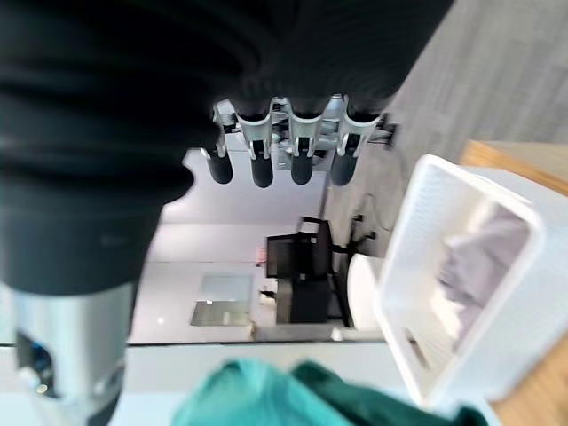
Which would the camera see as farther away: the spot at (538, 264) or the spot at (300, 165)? the spot at (538, 264)
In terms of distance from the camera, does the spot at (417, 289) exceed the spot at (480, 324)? yep
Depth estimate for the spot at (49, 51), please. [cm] approximately 4.1 cm
